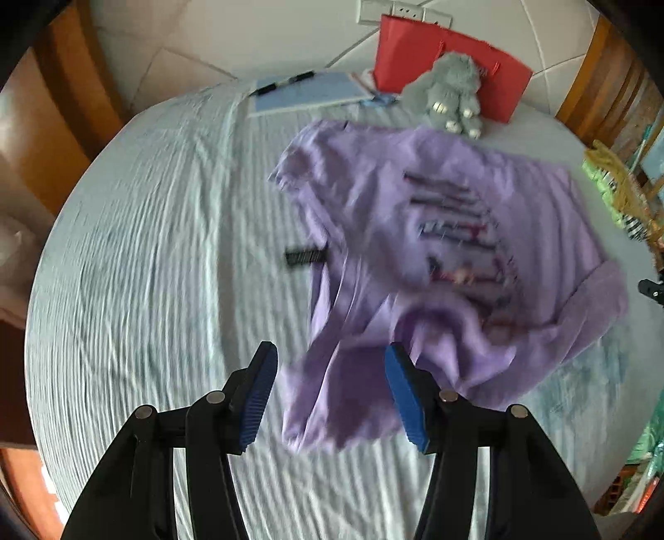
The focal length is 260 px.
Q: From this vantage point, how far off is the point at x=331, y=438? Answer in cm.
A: The depth is 14.6 centimeters.
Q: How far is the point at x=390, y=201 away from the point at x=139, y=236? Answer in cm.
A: It's about 27.3 centimeters.
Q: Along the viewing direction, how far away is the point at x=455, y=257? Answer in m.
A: Close to 0.209 meters.
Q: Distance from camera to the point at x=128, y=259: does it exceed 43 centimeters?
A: no
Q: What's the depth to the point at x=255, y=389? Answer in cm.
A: 8.1 centimeters or so.
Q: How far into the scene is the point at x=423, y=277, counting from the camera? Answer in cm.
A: Approximately 20.5 centimeters.
